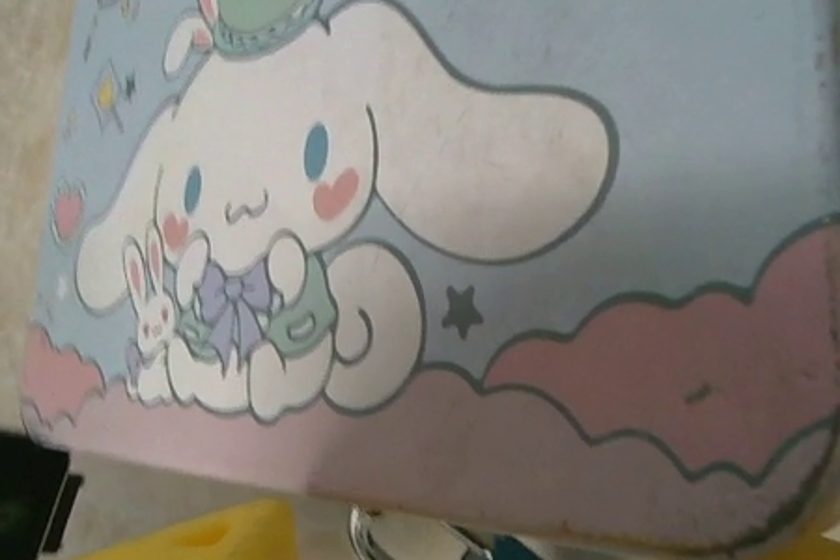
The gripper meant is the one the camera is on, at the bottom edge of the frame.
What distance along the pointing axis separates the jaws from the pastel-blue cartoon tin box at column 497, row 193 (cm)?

The pastel-blue cartoon tin box at column 497, row 193 is 0.6 cm ahead.

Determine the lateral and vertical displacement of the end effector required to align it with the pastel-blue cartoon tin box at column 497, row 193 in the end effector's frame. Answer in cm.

The alignment correction needed for the pastel-blue cartoon tin box at column 497, row 193 in the tool frame is 0.2 cm right and 4.4 cm up.

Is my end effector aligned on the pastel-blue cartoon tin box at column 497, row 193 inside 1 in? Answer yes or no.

No.

